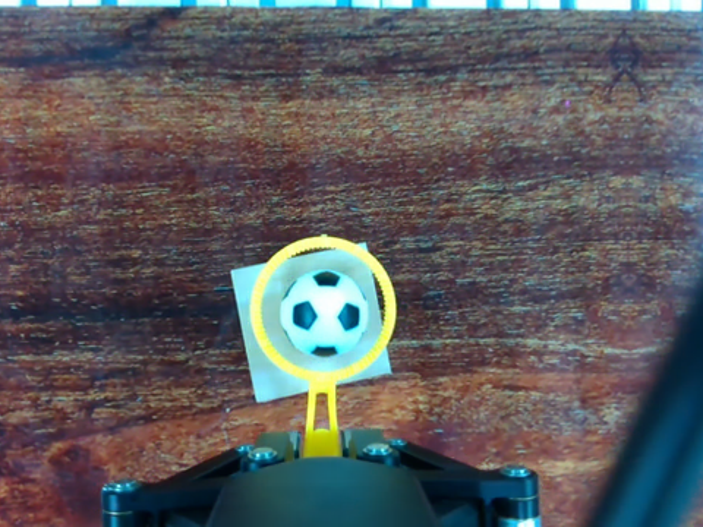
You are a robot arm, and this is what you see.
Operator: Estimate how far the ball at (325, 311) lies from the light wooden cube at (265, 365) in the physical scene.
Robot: 4.7 centimeters.
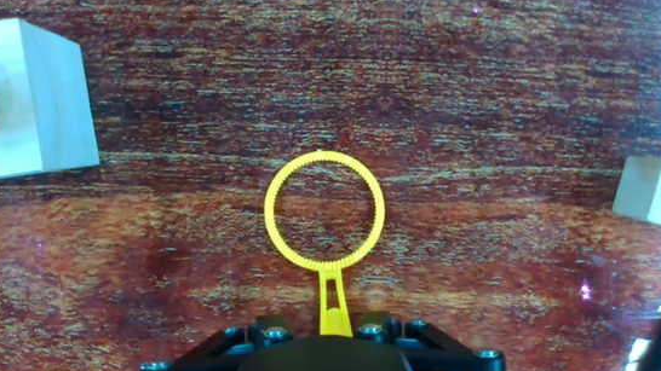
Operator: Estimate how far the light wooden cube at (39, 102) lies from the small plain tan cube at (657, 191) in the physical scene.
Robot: 26.8 centimeters.
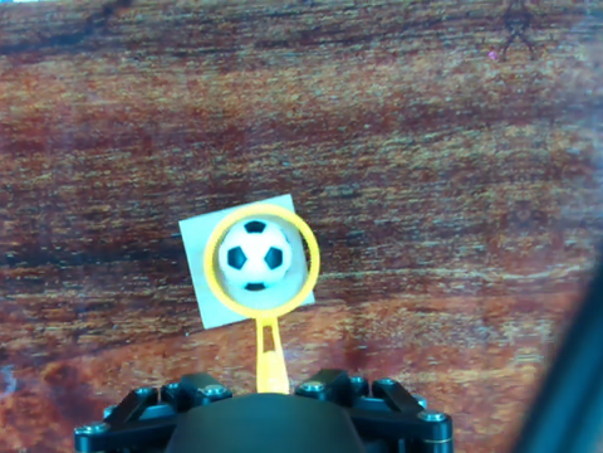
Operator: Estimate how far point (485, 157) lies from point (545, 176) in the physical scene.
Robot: 4.0 centimeters.
